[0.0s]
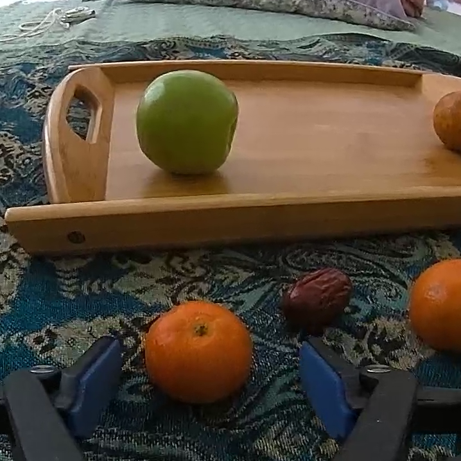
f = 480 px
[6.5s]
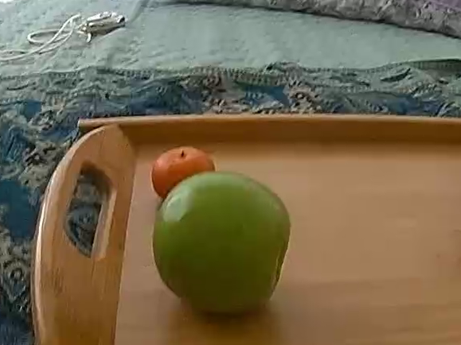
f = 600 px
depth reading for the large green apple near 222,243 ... 0.22 m.
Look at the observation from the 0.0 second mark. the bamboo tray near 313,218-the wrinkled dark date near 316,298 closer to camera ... The wrinkled dark date.
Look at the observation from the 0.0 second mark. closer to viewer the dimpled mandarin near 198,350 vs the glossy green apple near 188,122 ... The dimpled mandarin.
